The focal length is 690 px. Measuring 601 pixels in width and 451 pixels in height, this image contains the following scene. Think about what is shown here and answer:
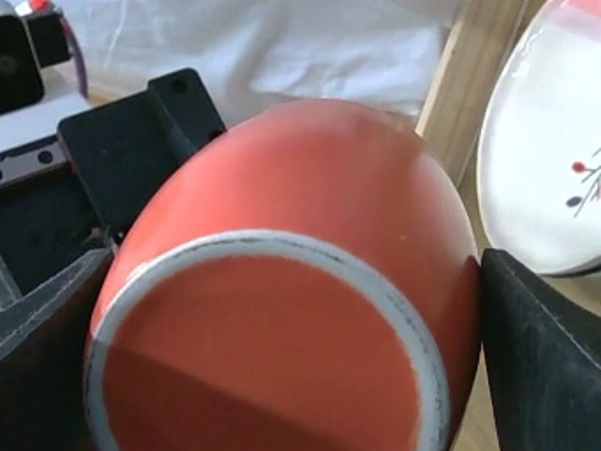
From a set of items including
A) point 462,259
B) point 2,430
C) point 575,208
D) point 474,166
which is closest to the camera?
point 2,430

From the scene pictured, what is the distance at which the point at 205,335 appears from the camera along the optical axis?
10.5 cm

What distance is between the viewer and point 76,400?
0.118 m

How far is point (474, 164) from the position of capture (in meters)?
0.591

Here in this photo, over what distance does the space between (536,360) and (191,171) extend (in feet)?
0.219

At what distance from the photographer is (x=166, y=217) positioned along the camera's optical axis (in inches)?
4.42

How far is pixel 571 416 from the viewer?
0.290 ft

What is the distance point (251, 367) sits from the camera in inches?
4.16

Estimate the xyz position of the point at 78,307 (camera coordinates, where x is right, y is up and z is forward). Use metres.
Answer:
(-0.037, -0.014, 0.119)

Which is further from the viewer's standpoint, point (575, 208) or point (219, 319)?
point (575, 208)

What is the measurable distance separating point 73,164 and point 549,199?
273 millimetres

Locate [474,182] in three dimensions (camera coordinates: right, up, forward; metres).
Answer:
(0.149, 0.037, 0.584)

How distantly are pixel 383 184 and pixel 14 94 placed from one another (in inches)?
8.07

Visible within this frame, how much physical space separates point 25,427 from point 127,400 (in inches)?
0.61

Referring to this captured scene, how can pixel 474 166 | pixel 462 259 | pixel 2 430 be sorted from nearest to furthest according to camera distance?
pixel 2 430 → pixel 462 259 → pixel 474 166

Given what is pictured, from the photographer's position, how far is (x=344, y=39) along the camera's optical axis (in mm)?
589

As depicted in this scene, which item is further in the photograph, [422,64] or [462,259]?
[422,64]

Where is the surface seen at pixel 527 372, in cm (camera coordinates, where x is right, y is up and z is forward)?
(3.5, -2.3, 10.7)

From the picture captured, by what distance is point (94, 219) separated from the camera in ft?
0.815

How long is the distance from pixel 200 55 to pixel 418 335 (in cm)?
53.3

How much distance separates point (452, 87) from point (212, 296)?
512mm

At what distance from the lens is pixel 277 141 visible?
0.413 ft

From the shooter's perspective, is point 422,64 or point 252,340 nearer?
point 252,340
